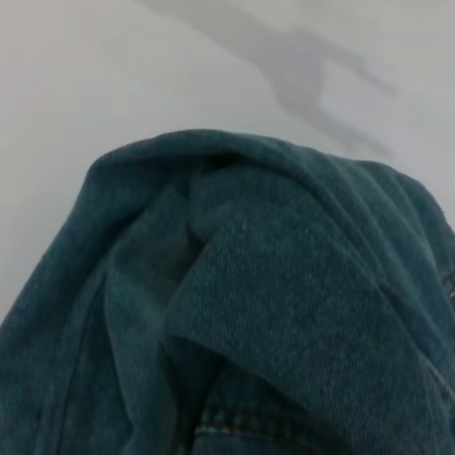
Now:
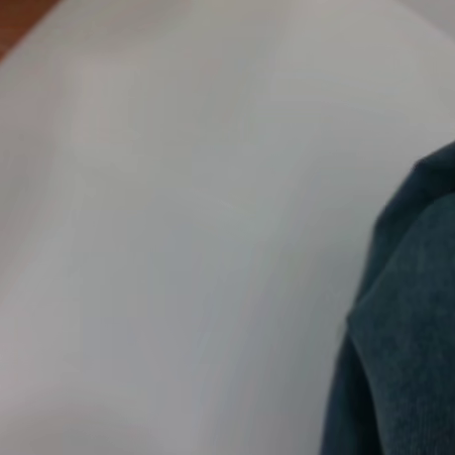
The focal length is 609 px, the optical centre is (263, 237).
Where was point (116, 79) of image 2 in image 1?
out of view
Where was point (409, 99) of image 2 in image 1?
[65, 40]
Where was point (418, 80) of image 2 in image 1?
[78, 20]
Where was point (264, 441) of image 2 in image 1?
out of view
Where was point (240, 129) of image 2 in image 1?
out of view
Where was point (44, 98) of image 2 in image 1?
out of view
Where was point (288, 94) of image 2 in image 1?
out of view
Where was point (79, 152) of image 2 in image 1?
out of view
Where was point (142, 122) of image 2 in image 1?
out of view
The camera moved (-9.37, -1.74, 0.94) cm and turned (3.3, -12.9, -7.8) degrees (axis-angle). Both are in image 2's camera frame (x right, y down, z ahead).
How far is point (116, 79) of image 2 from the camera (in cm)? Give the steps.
In image 1: out of view, so can't triangulate
Depth by eye ≈ 26.7 cm
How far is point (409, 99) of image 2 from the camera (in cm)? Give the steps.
In image 1: (65, 40)
Lens distortion: small
With the camera's turn undone = (65, 40) rotated by (-3.3, 12.9, 7.8) degrees = (234, 71)
Parallax in x = 234 - 409 = -175 px
Pixels from centre = 234 - 263 = -29 px
Depth = (focal length * move right - pixels from centre * move ahead) / parallax = (609 * (-9.37) - (-29) * 0.94) / (-175) = (-5706.33 - (-27.26)) / (-175) = -5679.07 / (-175) = 32.5 cm
